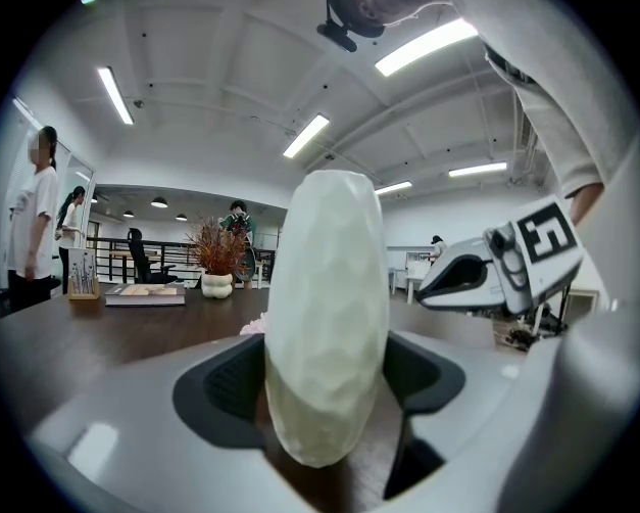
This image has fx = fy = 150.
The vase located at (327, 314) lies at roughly 72 mm from the camera.
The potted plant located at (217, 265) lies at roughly 448 mm from the camera.
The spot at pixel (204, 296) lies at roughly 459 mm from the camera.
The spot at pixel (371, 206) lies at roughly 85 mm from the camera.
